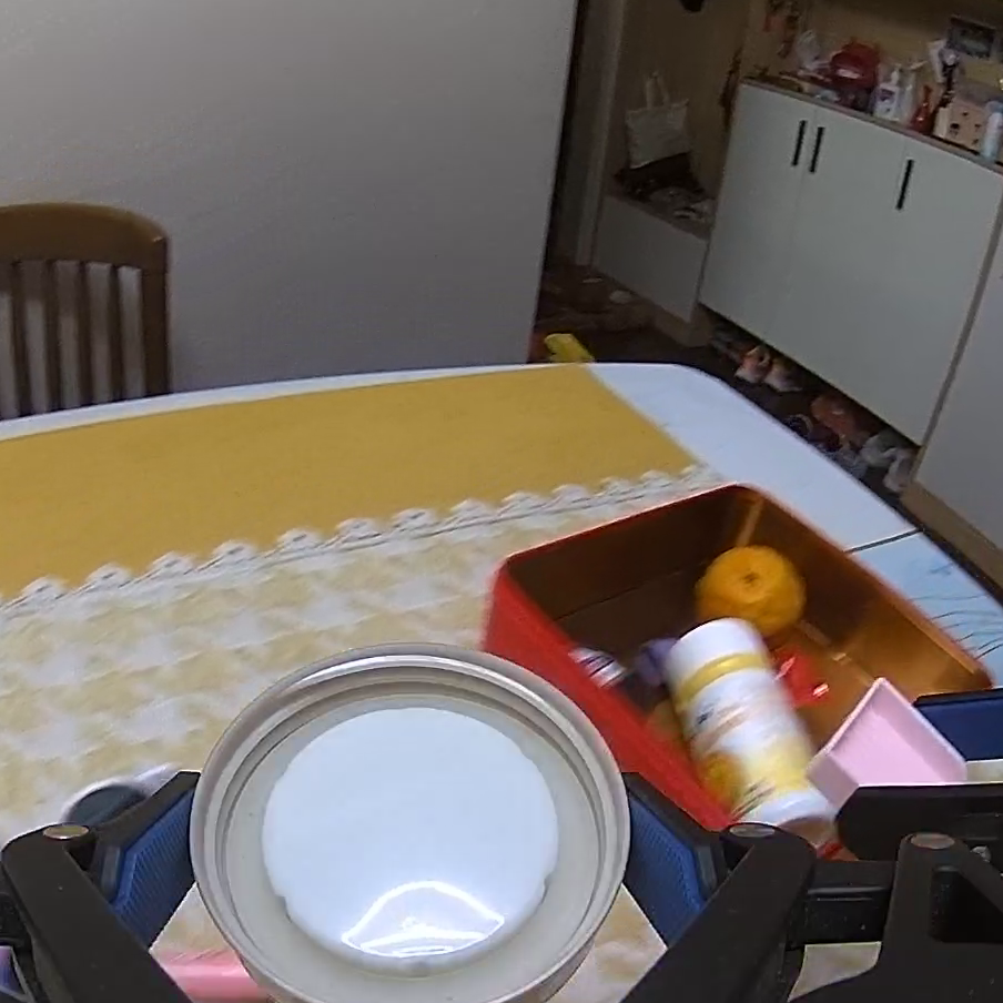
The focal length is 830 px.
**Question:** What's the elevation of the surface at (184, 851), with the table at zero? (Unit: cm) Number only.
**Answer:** 16.3

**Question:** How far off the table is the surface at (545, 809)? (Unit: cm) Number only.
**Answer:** 16.5

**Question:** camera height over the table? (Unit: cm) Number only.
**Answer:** 28.2

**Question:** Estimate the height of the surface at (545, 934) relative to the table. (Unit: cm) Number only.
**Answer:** 16.1

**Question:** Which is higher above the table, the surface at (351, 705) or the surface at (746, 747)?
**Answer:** surface at (351, 705)

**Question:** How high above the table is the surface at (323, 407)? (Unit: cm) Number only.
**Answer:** 0.0

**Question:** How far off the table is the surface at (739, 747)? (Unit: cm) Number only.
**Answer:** 4.9

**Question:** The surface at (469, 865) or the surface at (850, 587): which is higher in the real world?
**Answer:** surface at (469, 865)

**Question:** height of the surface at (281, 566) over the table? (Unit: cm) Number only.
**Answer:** 0.0

